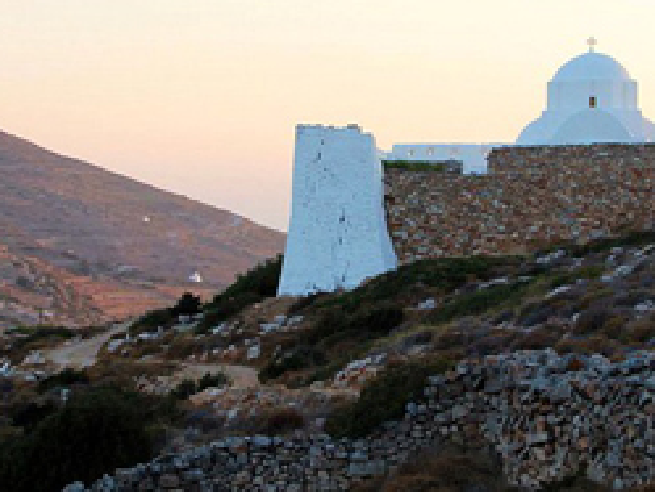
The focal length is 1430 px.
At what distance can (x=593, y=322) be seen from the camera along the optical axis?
60.0ft

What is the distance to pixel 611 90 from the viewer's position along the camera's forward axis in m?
50.3

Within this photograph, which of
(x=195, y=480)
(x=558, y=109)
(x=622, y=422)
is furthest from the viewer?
(x=558, y=109)

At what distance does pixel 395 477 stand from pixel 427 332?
7857mm

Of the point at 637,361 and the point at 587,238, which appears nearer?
the point at 637,361

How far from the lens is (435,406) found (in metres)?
14.6

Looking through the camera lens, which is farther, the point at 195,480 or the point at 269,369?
the point at 269,369

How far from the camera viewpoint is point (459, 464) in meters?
13.5

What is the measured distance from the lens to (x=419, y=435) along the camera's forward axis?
47.4ft

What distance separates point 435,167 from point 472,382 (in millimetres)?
20616

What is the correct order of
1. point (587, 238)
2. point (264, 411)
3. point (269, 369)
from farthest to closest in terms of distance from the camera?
point (587, 238) > point (269, 369) > point (264, 411)

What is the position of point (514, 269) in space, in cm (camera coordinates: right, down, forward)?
(370, 47, 2822)

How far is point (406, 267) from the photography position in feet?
101

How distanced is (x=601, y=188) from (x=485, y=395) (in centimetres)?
1957

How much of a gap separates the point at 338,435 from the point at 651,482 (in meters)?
5.30

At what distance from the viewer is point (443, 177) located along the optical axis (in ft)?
112

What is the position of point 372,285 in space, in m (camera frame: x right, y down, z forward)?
(0.93, 0.81, 29.60)

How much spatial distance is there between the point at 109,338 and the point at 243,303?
235 inches

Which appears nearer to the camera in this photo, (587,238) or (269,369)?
(269,369)

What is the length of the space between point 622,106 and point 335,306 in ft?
81.9

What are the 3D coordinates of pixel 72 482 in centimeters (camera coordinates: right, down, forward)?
(-246, 229, 1416)

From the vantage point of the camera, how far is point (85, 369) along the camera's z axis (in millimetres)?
28966

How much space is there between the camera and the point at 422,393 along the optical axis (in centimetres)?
1472
